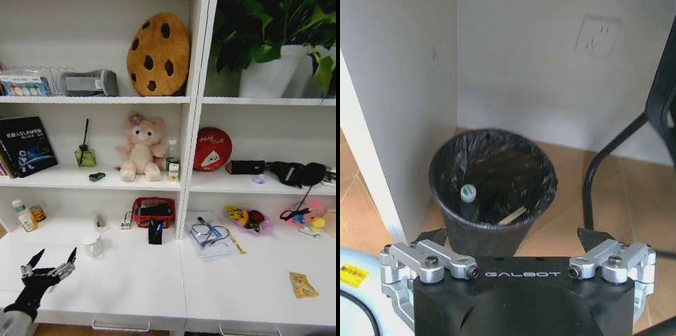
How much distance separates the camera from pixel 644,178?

0.937 metres

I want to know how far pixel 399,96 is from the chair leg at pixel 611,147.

0.584 metres

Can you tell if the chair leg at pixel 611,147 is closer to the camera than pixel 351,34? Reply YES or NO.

NO

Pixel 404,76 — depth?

0.427 metres

